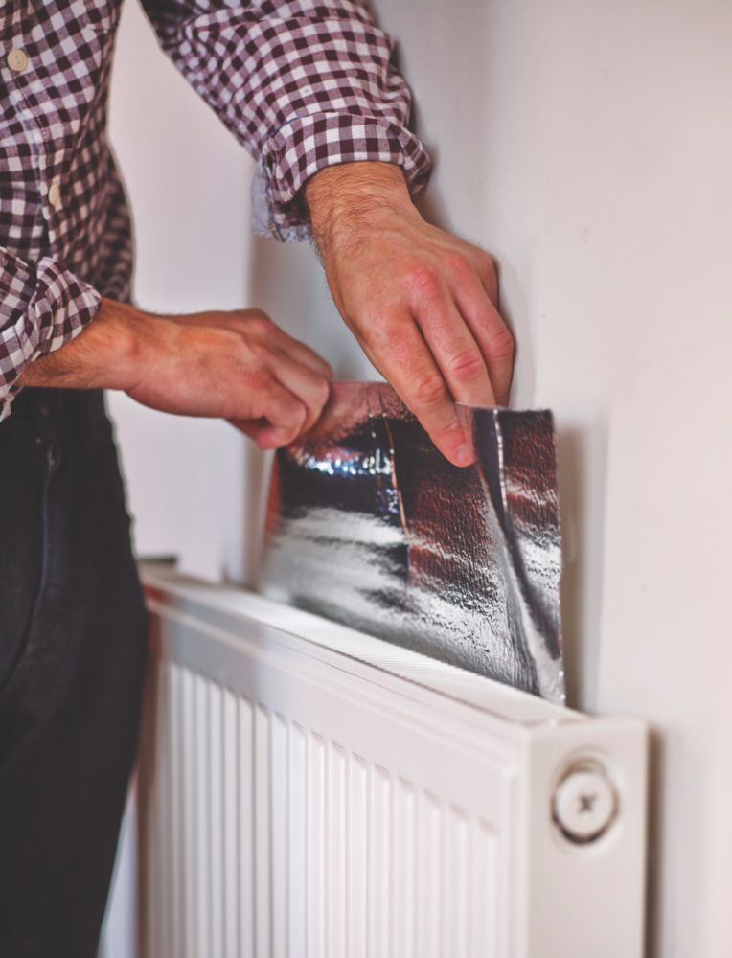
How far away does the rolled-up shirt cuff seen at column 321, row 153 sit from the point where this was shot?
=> around 1.062 meters
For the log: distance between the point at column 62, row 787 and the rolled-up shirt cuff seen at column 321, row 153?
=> around 0.521 meters
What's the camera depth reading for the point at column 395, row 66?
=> around 1.131 meters
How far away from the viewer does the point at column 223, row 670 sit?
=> around 1.189 meters
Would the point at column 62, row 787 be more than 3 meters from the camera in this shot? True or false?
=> false
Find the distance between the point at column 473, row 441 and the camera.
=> around 0.968 meters
